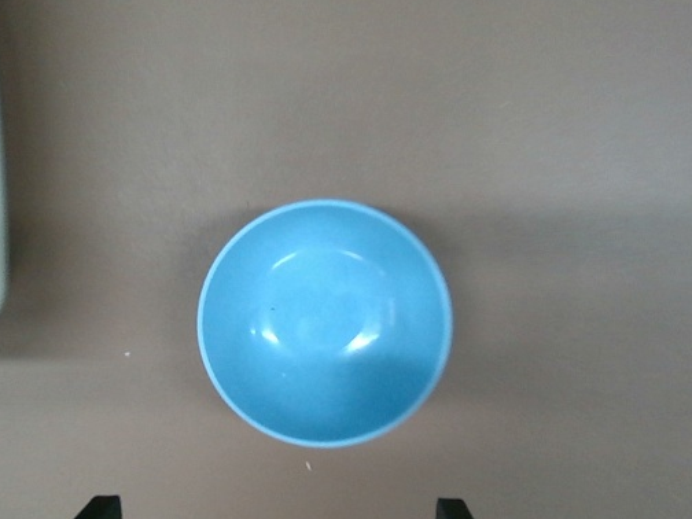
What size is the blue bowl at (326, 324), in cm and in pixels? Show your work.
Physical span ≈ 13.9 cm
Edges: (197, 324), (452, 324)
Apparent span = 452 - 197 = 255 px
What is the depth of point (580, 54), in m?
0.303
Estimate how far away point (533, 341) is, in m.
0.340
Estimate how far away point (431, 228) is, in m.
0.326
